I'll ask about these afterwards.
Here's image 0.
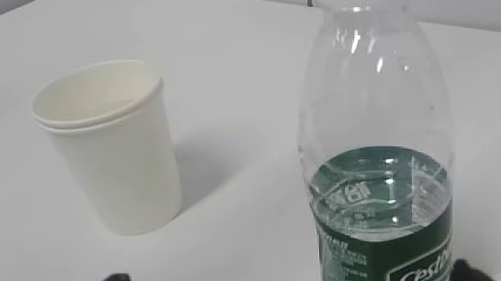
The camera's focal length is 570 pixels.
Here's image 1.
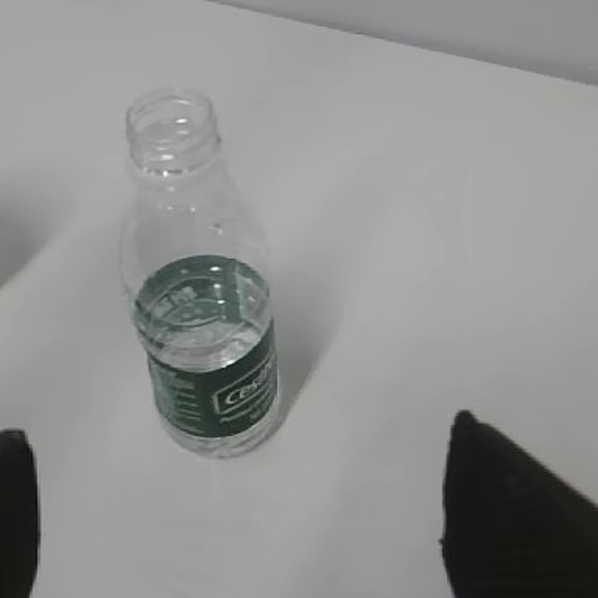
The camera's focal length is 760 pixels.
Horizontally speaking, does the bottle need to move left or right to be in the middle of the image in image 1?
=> right
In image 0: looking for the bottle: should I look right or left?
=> right
